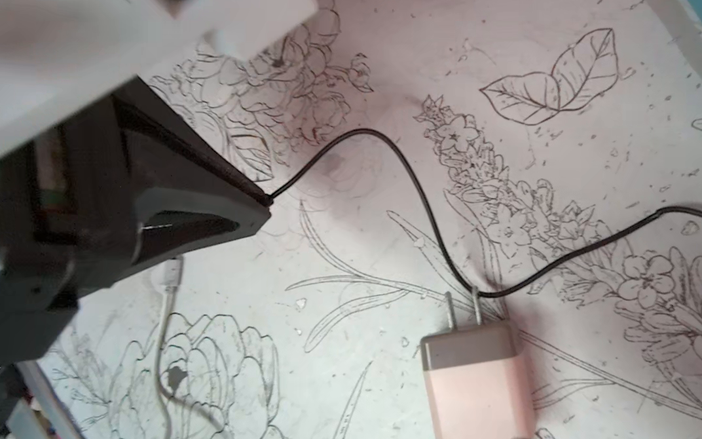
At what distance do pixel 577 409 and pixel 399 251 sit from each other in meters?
0.106

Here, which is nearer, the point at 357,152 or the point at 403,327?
the point at 403,327

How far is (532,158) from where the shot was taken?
201mm

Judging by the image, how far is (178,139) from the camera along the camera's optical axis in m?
0.169

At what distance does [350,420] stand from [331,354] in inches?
1.26

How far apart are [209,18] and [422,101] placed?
14.4cm

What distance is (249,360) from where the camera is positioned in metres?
0.262

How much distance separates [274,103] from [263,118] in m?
0.011

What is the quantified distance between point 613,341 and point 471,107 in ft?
0.403

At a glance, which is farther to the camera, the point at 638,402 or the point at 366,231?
the point at 366,231

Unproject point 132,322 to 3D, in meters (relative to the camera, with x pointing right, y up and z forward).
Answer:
(-0.136, -0.061, 0.311)

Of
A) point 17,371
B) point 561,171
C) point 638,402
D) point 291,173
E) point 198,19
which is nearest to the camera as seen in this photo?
point 198,19

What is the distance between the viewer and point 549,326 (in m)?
0.186

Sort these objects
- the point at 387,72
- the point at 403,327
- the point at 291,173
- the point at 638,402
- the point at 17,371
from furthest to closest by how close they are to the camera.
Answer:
the point at 17,371
the point at 291,173
the point at 387,72
the point at 403,327
the point at 638,402

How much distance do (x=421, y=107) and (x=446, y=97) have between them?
0.048ft

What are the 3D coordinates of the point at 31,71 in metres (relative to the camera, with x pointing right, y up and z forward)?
(-0.067, 0.030, 0.108)

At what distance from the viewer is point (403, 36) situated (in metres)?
0.246

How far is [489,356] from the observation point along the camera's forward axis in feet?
0.562

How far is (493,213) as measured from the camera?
206mm

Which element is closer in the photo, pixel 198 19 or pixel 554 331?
pixel 198 19

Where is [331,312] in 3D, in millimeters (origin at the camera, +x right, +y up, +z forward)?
(-9, -46, 241)

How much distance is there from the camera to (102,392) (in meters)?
0.314

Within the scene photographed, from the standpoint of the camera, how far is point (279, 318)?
0.257 meters
